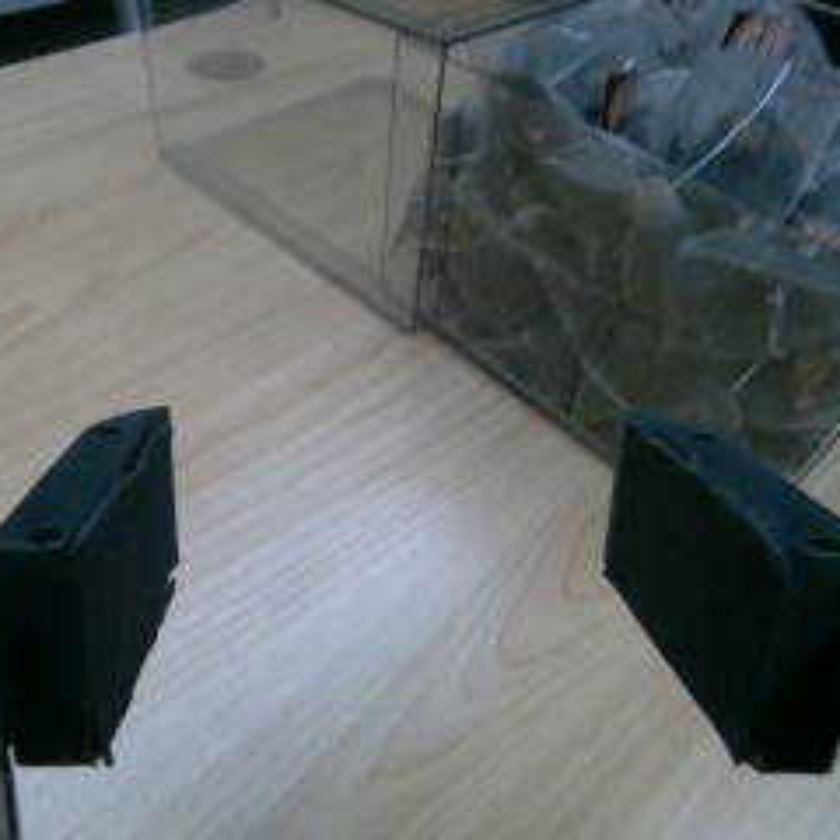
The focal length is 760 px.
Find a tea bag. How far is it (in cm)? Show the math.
Position in the image: (764, 299)
Edge pixels: (792, 246), (792, 351)
Size in the image = 351 − 246 = 105 px
Real size ≈ 2.5 cm
Depth = focal length × real size / size in the image = 760 × 2.5 / 105 = 18.1 cm
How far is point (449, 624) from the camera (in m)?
0.21
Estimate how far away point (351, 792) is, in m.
0.18
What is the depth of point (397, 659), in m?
0.20
